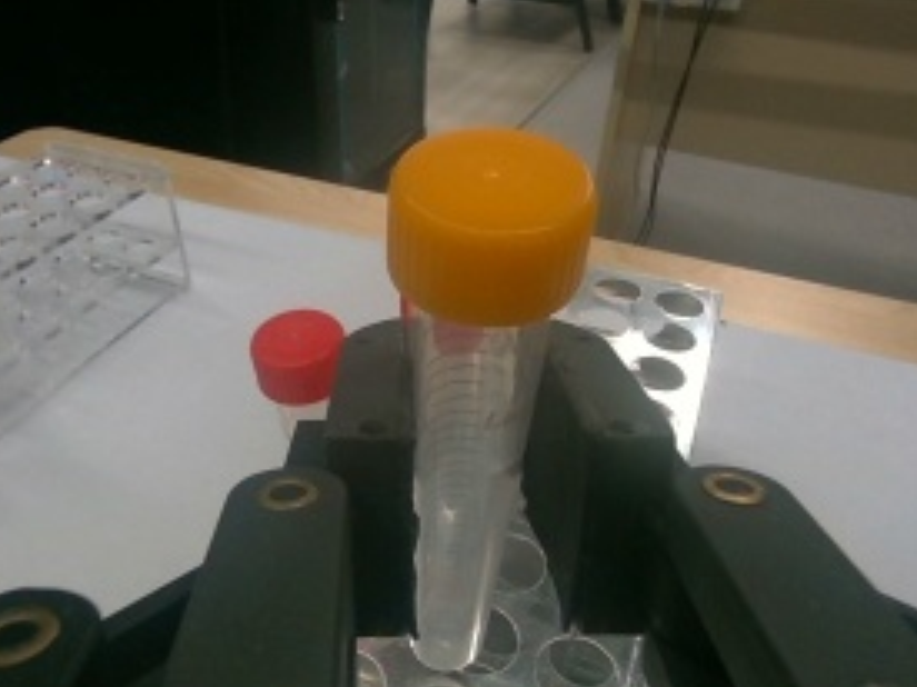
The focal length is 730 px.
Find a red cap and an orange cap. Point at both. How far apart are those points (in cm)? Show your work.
Red cap: at (295, 341), depth ≈ 15.6 cm
Orange cap: at (491, 198), depth ≈ 6.4 cm
Offset in the image plane ≈ 3.3 cm
Depth offset = 15.6 - 6.4 = 9.2 cm
Distance = √(offset in the image plane² + depth offset²) = √(3.3² + 9.2²) = 9.8 cm
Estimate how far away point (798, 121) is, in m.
1.32
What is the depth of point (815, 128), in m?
1.31
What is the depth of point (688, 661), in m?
0.07
